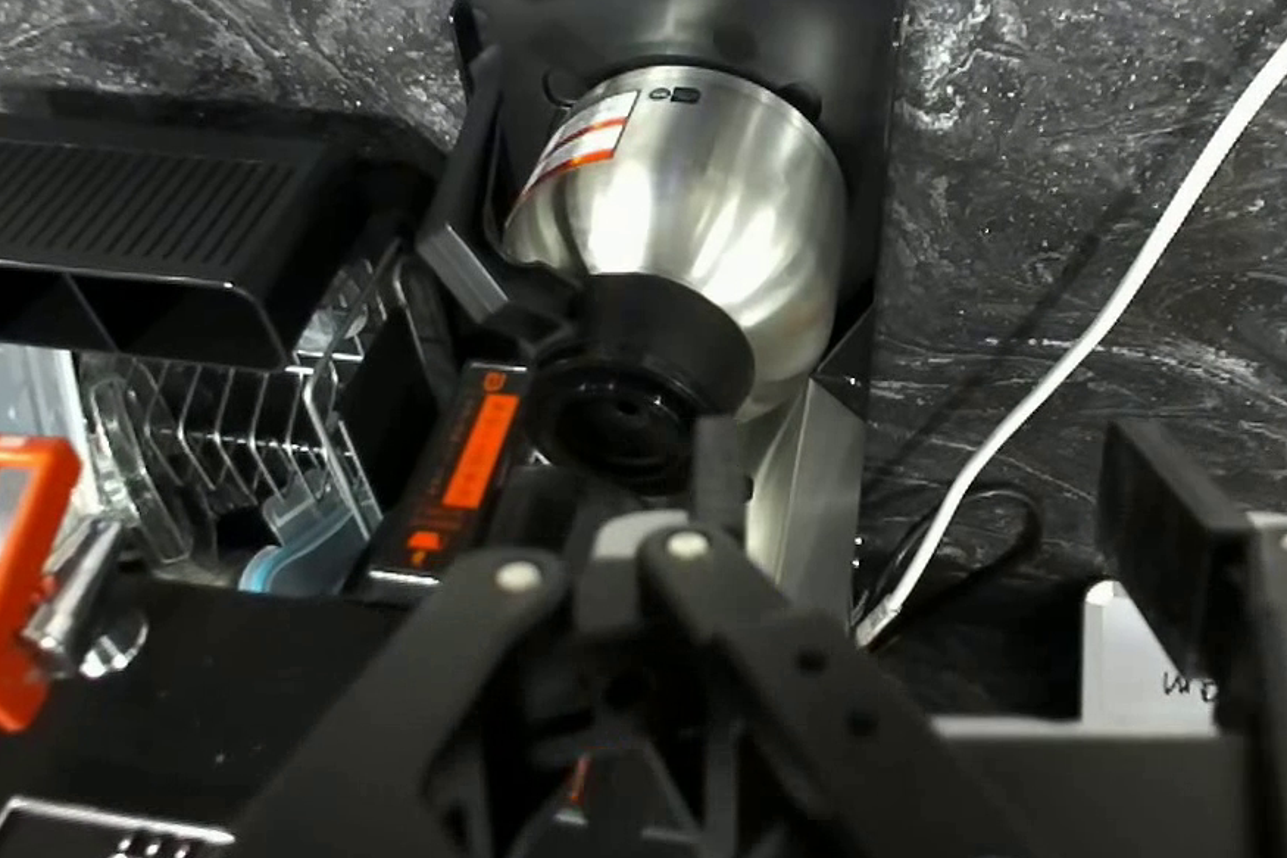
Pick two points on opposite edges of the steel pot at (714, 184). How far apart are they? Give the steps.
Real span ≈ 15.6 cm
Edge pixels: (563, 126), (832, 303)
Span in the image = √((832 - 563)² + (303 - 126)²) = 322 px
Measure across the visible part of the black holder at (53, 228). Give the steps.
Real span ≈ 12.4 cm
Edge pixels: (59, 348), (79, 121)
Span in the image = √((79 - 59)² + (348 - 121)²) = 228 px
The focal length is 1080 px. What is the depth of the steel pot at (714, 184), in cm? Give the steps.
Distance from the camera = focal length × real span / span in the image = 1080 × 15.6 / 322 = 52.3 cm
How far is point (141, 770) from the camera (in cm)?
26.3
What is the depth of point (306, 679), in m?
0.279
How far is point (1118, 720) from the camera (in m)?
0.745
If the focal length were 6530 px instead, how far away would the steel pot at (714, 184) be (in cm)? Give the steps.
Distance from the camera = focal length × real span / span in the image = 6530 × 15.6 / 322 = 316.4 cm
